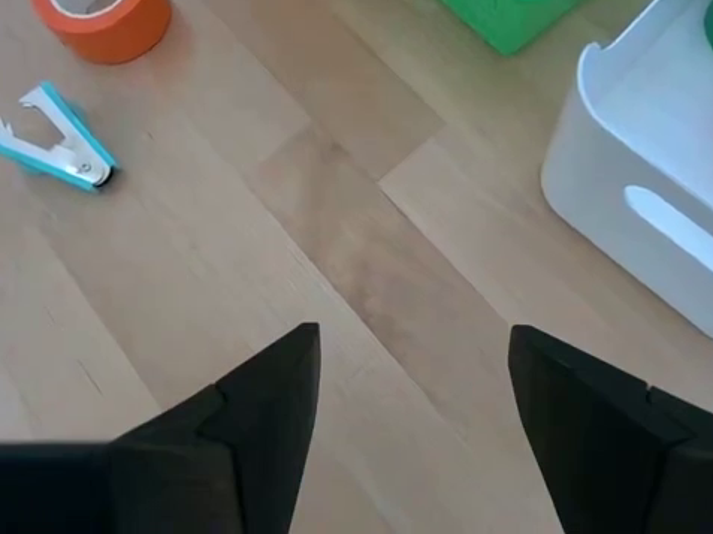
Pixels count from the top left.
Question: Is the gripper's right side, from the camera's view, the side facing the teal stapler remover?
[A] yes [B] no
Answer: B

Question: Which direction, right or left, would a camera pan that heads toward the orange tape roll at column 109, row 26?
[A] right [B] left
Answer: B

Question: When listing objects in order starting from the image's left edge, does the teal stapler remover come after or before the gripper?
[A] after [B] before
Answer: B

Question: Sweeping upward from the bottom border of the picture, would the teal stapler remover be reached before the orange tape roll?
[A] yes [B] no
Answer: A

